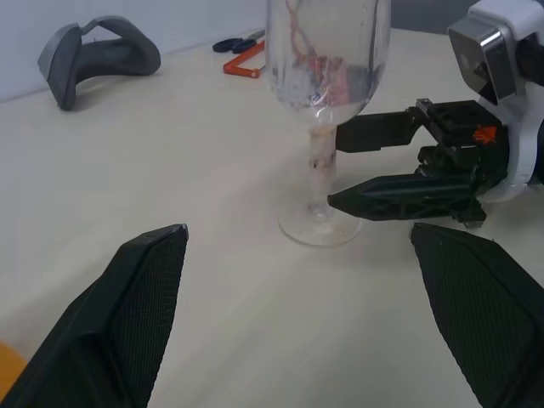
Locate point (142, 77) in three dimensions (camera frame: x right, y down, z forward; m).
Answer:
(-0.212, -0.212, 0.549)

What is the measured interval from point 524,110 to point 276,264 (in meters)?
0.171

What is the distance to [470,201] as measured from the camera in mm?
196

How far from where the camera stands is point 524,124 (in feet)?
0.601

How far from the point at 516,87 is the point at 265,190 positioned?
18.7 centimetres

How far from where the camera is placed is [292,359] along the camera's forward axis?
181 millimetres

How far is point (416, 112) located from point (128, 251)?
0.223 meters

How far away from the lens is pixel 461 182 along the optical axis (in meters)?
0.192

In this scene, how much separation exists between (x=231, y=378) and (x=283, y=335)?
37 mm

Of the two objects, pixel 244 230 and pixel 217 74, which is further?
pixel 217 74

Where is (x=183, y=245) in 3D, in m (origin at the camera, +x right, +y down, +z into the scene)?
(-0.026, 0.011, 0.099)

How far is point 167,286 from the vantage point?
0.085 meters

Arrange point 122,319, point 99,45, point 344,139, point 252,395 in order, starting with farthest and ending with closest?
point 99,45, point 344,139, point 252,395, point 122,319

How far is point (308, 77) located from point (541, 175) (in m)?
0.150

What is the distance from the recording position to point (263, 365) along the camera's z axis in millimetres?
180

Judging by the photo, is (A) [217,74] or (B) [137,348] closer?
(B) [137,348]

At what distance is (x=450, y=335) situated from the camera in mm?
82

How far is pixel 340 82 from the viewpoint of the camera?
0.184m

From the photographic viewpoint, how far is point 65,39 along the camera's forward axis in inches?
17.34

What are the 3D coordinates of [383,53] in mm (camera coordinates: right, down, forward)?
(62, -85, 183)

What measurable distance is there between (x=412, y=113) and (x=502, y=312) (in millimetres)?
203

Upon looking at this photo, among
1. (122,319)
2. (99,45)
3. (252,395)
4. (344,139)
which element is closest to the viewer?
(122,319)

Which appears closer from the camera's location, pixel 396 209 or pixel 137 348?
pixel 137 348
